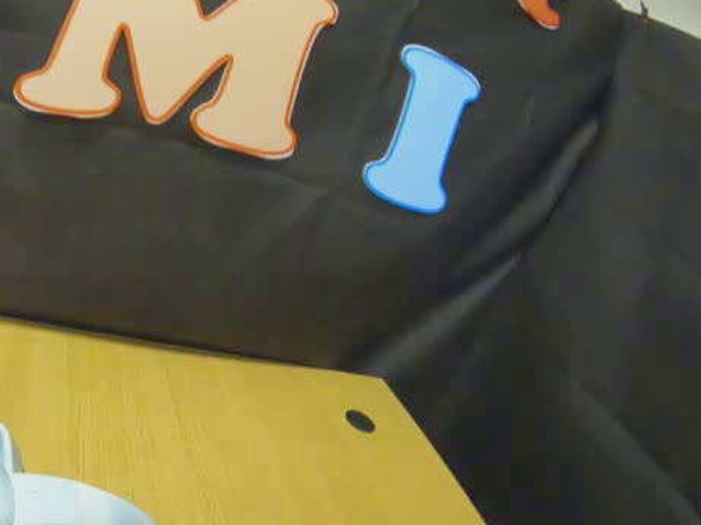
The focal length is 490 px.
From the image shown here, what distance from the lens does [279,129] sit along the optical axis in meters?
0.577

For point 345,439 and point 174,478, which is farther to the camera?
point 345,439

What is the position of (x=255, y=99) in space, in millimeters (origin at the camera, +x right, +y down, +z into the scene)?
(-95, -224, 547)

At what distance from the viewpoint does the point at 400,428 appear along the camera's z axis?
2.443 feet

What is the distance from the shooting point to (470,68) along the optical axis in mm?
687

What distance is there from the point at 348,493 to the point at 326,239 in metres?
0.382

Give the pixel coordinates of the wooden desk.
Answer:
(247, 462)

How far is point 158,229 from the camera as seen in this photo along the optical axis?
1.843 ft

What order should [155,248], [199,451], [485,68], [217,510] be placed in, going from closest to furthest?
[217,510] → [199,451] → [155,248] → [485,68]

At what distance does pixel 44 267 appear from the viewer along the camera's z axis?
0.511m

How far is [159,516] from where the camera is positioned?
1.179 ft

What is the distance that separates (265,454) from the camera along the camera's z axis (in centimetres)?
52.4

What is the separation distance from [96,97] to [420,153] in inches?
17.27

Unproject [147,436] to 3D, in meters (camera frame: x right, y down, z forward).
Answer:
(-0.213, 0.212, 0.455)

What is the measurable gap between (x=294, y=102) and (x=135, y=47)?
0.201 m

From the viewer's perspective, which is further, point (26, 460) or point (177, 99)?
point (177, 99)

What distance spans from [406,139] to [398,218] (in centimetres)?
13.3

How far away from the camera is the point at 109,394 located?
489mm
